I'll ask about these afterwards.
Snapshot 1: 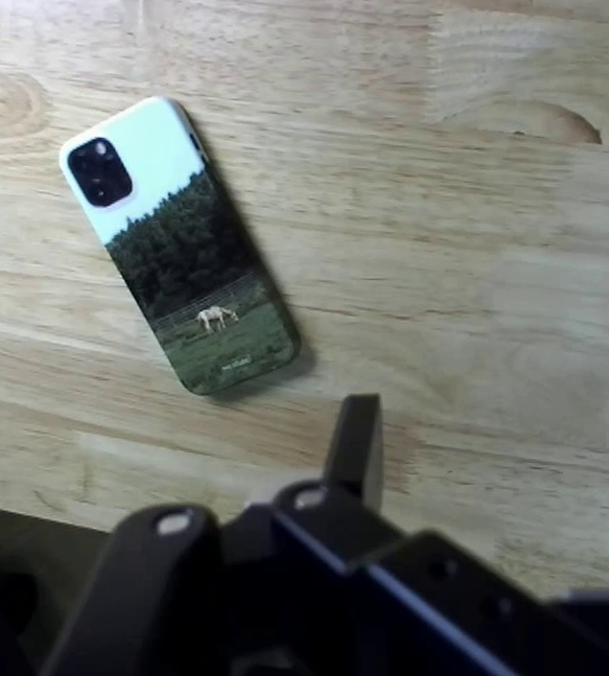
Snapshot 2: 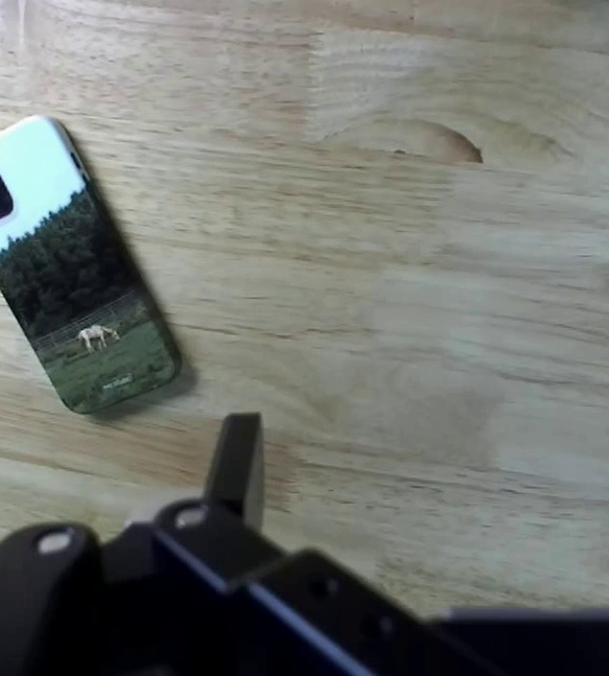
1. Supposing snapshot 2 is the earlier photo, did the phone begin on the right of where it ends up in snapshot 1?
no
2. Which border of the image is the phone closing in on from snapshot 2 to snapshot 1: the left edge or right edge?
right edge
